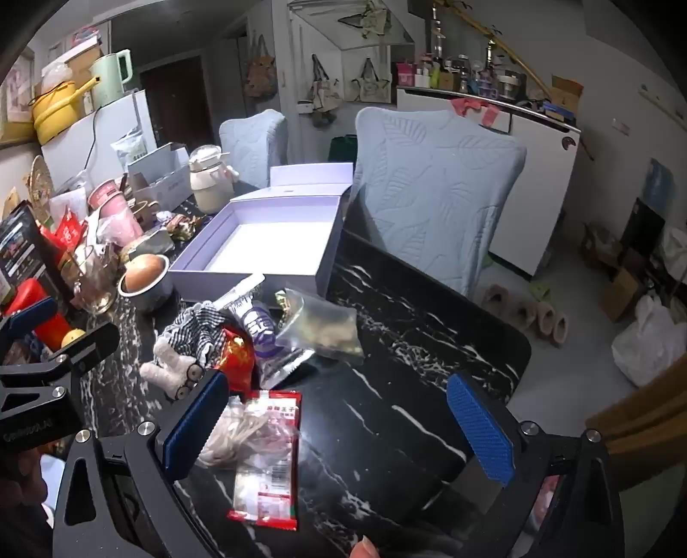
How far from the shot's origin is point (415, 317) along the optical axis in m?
0.312

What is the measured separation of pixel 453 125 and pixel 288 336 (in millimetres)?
593

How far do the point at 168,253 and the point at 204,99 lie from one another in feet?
12.173

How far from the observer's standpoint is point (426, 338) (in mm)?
288

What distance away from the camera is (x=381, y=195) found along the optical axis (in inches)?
24.98

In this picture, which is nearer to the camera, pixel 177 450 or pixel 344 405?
pixel 177 450

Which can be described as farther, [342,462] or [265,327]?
[265,327]

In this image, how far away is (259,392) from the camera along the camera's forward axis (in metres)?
0.245

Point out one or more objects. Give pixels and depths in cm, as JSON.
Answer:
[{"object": "red-edged packet", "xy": [266, 455], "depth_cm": 19.1}, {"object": "box", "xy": [262, 244], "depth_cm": 43.6}]

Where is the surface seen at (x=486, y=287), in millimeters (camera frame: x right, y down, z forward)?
(845, -33, 1345)

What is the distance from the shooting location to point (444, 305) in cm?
32.2

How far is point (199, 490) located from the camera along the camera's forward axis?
169 mm

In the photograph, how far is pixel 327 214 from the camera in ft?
1.531

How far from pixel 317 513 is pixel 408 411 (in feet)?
0.417

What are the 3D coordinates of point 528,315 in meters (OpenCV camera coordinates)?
(0.981, 0.117, 1.111)

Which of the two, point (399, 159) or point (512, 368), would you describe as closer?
point (512, 368)

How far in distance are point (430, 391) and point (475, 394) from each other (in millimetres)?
175

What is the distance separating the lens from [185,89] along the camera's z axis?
2.333 m
